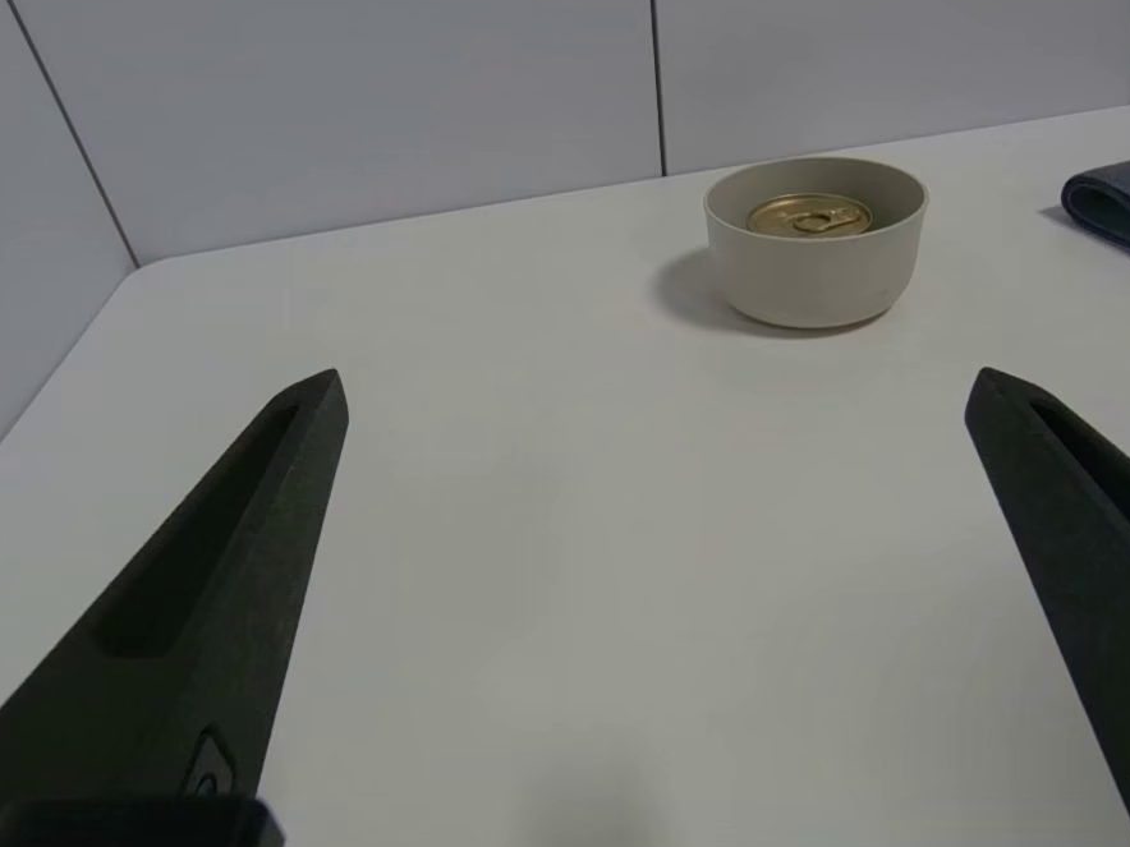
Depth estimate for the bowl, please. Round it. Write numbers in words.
Forty centimetres.
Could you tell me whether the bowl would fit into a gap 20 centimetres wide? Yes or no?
Yes.
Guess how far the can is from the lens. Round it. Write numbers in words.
Forty-six centimetres.
